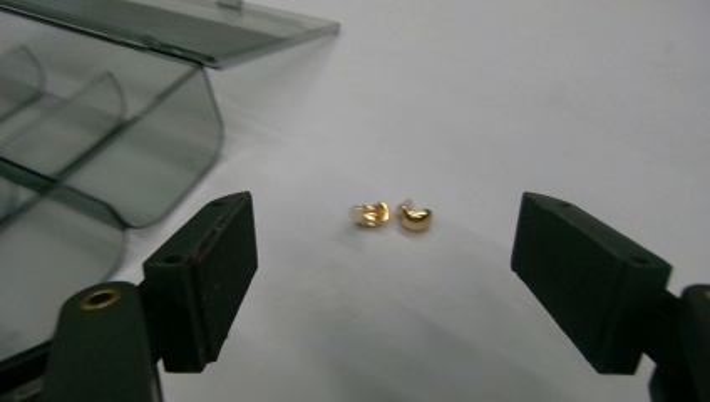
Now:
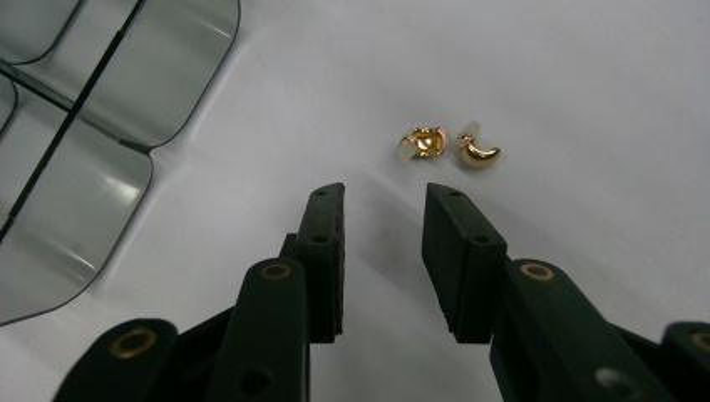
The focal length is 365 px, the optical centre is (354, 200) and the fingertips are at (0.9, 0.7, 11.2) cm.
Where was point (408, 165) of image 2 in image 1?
[359, 234]
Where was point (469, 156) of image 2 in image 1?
[408, 220]
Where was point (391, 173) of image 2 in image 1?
[345, 242]
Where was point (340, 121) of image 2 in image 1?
[299, 207]
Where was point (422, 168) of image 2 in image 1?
[372, 236]
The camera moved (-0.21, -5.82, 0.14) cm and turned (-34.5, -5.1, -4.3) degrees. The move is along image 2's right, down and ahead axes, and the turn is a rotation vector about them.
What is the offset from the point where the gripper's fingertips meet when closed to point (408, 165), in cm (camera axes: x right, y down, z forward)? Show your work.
In image 1: (359, 234)
Lens distortion: small
Corrected for the turn = (359, 234) rotated by (34.5, 5.1, 4.3) degrees = (402, -2)
Disparity in y = -2 - 165 = -167 px
Pixels from centre = -2 - 200 = -202 px
Depth = (focal length * move down - pixels from centre * move ahead) / disparity = (365 * (-5.82) - (-202) * 0.14) / (-167) = (-2124.3 - (-28.28)) / (-167) = -2096.02 / (-167) = 12.6 cm
Right of the camera = (x - centre x) * depth / focal length = (408 - 354) * 12.6 / 365 = 1.9 cm
Down from the camera = (y - centre y) * depth / focal length = (165 - 200) * 12.6 / 365 = -1.2 cm
From the fingertips = (right, down, depth) - fingertips = (1.9, -1.2, 12.6) - (0.9, 0.7, 11.2) = (1.0, -1.9, 1.4) cm
Between the fingers? no
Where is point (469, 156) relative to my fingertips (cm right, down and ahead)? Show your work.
In image 1: (408, 220)
Lens distortion: small
Corrected for the turn = (408, 220) rotated by (34.5, 5.1, 4.3) degrees = (462, -18)
Disparity in y = -18 - 156 = -174 px
Pixels from centre = -18 - 200 = -218 px
Depth = (focal length * move down - pixels from centre * move ahead) / disparity = (365 * (-5.82) - (-218) * 0.14) / (-174) = (-2124.3 - (-30.52)) / (-174) = -2093.78 / (-174) = 12.0 cm
Right of the camera = (x - centre x) * depth / focal length = (469 - 354) * 12.0 / 365 = 3.8 cm
Down from the camera = (y - centre y) * depth / focal length = (156 - 200) * 12.0 / 365 = -1.4 cm
From the fingertips = (right, down, depth) - fingertips = (3.8, -1.4, 12.0) - (0.9, 0.7, 11.2) = (2.9, -2.1, 0.8) cm
Between the fingers? maybe
